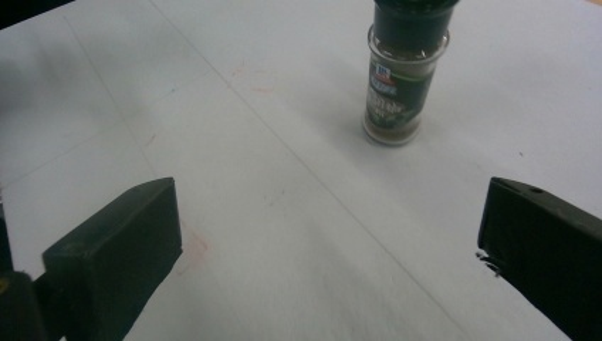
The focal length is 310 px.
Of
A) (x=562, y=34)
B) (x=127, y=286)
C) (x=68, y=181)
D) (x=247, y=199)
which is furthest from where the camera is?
(x=562, y=34)

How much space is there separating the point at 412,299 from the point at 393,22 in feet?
0.475

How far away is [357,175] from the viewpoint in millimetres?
213

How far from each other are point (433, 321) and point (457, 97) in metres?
0.165

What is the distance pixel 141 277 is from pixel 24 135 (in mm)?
296

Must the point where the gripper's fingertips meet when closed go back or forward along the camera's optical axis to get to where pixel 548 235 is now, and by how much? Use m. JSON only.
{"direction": "back", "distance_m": 0.043}

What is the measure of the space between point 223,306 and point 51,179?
18.0 cm

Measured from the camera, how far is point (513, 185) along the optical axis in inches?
3.19

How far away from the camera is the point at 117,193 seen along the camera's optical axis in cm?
22.7

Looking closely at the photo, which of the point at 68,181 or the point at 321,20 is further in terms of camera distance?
the point at 321,20

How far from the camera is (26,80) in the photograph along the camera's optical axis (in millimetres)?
312

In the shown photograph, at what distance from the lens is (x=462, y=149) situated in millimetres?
214

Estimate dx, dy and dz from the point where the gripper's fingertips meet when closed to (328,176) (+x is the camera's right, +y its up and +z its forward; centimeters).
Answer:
(1.1, 0.2, 10.3)

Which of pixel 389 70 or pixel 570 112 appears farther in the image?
pixel 570 112

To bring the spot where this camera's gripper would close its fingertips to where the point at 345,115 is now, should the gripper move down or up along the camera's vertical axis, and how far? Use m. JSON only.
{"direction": "up", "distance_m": 0.049}

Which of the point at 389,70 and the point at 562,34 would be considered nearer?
the point at 389,70

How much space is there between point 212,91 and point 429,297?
230 mm

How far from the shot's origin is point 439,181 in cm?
20.4

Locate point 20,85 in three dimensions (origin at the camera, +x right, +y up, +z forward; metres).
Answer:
(-0.281, 0.085, 0.308)

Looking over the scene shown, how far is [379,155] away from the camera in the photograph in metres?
0.220

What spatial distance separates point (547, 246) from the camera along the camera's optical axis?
70 mm

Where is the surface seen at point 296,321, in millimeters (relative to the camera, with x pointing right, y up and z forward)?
(-2, -84, 170)

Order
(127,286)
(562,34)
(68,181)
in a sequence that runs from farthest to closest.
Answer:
1. (562,34)
2. (68,181)
3. (127,286)

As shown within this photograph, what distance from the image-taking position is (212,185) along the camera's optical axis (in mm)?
223

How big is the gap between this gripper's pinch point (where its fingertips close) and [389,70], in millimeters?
93

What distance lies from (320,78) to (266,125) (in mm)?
65

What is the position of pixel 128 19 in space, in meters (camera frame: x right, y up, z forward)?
(-0.198, 0.174, 0.352)
